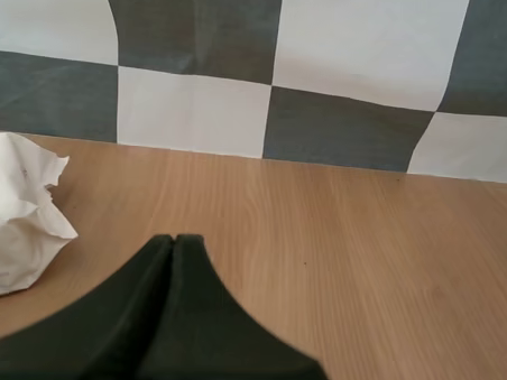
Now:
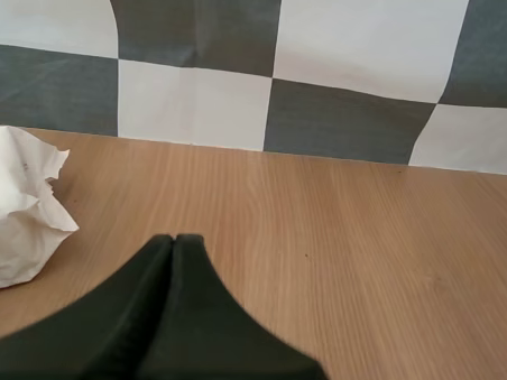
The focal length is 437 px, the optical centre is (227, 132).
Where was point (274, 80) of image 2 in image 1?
[273, 87]
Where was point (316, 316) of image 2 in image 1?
[315, 324]
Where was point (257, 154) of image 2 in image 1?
[256, 161]
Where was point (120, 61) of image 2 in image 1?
[120, 67]
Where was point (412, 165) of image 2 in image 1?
[410, 173]
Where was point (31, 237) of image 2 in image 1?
[30, 244]
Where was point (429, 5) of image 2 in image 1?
[427, 13]
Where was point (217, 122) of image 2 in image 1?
[216, 129]
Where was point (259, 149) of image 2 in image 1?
[258, 156]
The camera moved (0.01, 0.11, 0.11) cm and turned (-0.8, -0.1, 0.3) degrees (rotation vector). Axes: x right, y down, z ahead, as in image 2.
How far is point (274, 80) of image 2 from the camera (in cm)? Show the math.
In image 1: (273, 87)
Lens distortion: small
With the camera's turn undone = (273, 87) rotated by (0.8, 0.1, -0.3) degrees = (274, 81)
Disparity in y = 81 - 80 = 1 px, too small to triangulate
Depth ≈ 42.0 cm
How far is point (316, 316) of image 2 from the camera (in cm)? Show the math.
In image 1: (315, 324)
Lens distortion: small
With the camera's turn undone = (315, 324) rotated by (0.8, 0.1, -0.3) degrees = (316, 316)
Disparity in x = 316 - 316 = 0 px, too small to triangulate
Depth ≈ 26.7 cm
